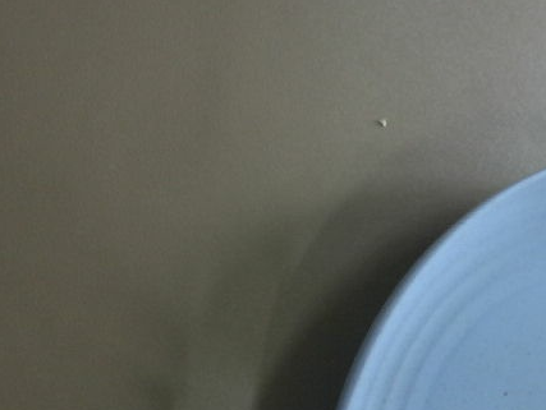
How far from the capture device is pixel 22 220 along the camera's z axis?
0.163 metres

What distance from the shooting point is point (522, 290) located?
0.676ft

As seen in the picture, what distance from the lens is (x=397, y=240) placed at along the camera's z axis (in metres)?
0.196

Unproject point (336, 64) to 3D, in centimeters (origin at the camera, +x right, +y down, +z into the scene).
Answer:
(2.0, -4.5, 19.0)

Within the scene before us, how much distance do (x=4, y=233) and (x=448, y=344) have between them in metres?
0.139

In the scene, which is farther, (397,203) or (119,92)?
(397,203)

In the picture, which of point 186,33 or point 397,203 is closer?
point 186,33

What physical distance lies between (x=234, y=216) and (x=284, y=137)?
2.9cm

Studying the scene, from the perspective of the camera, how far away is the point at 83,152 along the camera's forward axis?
168 mm

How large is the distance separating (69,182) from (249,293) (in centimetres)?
6.0

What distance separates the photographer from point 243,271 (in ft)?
0.594

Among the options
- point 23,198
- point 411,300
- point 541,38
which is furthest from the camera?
point 541,38

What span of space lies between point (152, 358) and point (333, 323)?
0.056m

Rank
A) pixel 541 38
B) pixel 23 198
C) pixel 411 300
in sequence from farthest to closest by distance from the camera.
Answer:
1. pixel 541 38
2. pixel 411 300
3. pixel 23 198

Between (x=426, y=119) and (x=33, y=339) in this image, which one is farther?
(x=426, y=119)

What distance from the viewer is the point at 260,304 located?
0.598 feet

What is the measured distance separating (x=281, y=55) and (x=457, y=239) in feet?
0.266

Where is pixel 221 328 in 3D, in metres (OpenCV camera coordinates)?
(-0.015, 0.037, 0.179)

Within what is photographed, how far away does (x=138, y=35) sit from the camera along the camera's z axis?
172 millimetres

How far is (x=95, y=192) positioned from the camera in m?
0.169

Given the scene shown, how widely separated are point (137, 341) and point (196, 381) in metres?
0.021

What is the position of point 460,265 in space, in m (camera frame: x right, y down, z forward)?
(0.063, 0.020, 0.194)

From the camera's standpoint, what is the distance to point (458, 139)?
203 mm
